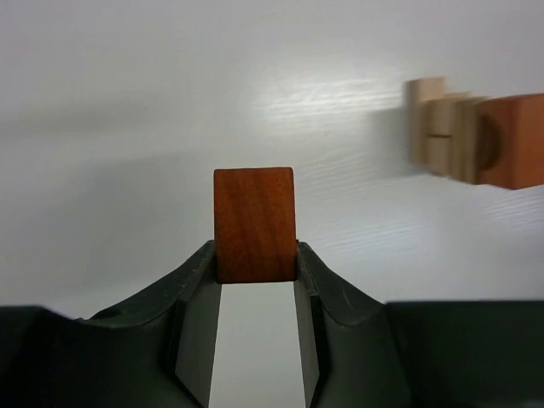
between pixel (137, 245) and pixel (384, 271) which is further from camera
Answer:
Pixel (384, 271) is further away.
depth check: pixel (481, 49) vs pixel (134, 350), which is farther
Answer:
pixel (481, 49)
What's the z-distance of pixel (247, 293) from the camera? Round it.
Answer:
0.32 meters.
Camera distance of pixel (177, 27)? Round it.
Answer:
It's about 0.26 meters away.
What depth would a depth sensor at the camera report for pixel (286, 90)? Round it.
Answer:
That's 0.28 meters.
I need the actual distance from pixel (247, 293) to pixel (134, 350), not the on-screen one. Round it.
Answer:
Estimated: 0.28 meters.
